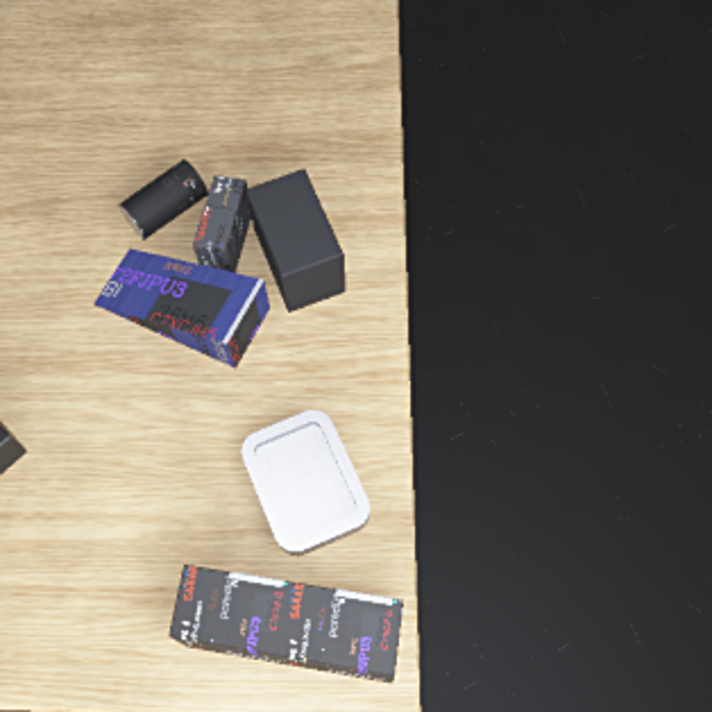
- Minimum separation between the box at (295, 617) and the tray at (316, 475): 1.0 inches
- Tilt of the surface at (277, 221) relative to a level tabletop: 0 deg
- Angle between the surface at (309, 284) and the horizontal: 90 deg
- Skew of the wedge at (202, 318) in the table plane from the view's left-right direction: 26 deg
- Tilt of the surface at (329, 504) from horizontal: 0 deg
